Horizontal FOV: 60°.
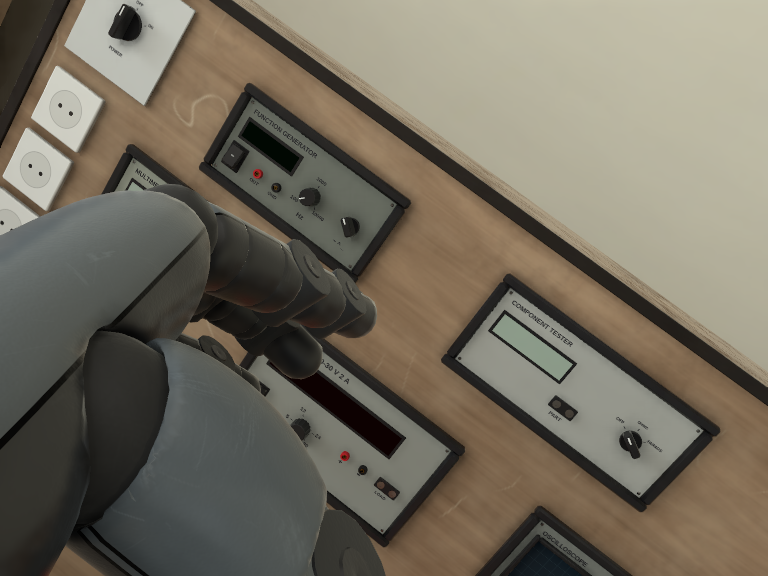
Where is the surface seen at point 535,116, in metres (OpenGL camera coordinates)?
(0.282, 0.319, -1.250)

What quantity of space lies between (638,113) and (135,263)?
4.113 feet

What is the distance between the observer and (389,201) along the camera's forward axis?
0.825 metres

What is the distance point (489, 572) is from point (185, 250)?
2.841 ft

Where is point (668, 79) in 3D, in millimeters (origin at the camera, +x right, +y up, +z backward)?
(503, 369, -1187)

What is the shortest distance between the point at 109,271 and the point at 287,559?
4.6cm

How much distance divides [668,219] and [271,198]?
0.759 meters

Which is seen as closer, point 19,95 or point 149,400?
point 149,400

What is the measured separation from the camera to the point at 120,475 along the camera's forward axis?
80 millimetres

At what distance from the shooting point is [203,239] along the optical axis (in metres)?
0.122

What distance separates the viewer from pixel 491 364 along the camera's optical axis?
83.1 cm

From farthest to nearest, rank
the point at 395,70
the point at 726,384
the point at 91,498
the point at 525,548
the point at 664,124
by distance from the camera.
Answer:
the point at 395,70, the point at 664,124, the point at 525,548, the point at 726,384, the point at 91,498

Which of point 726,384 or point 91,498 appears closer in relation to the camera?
point 91,498

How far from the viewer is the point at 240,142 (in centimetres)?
85.7

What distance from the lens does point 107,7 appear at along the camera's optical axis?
86.8cm

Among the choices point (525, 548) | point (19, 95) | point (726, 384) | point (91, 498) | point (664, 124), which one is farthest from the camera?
point (664, 124)

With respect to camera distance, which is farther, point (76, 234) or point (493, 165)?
point (493, 165)

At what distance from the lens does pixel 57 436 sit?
2.75 inches

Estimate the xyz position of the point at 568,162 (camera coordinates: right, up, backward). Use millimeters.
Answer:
(344, 234, -1250)

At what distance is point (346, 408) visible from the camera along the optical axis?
0.885 metres

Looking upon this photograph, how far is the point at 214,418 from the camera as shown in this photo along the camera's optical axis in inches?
3.38

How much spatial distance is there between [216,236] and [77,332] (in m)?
0.060
